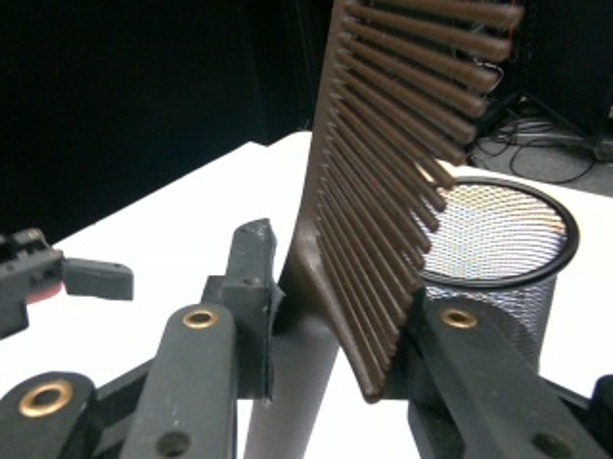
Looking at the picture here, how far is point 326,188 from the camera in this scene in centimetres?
9.2

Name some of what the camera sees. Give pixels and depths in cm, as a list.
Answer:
- hairbrush (384, 192): 7.0 cm
- cup (508, 238): 23.6 cm

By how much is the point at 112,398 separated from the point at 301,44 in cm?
146.2

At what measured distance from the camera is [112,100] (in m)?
1.032

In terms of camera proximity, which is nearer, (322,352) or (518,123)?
(322,352)

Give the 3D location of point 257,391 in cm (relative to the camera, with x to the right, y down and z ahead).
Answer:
(-0.9, 3.1, 8.0)

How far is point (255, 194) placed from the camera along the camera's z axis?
47.1cm

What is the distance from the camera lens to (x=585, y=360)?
248 millimetres

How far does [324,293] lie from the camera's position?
0.090 m

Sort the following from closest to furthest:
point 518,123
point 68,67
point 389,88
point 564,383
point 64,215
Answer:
point 389,88 < point 564,383 < point 68,67 < point 64,215 < point 518,123

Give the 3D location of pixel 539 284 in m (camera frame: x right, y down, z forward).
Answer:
(0.094, 0.022, 0.178)

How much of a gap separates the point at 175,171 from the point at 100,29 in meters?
0.425

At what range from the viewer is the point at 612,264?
30.4 cm

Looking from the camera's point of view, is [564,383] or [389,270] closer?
[389,270]

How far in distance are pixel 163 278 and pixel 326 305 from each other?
316mm

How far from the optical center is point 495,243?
9.53 inches

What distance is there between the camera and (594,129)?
142.9 cm

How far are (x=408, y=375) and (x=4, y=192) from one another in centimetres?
110.7
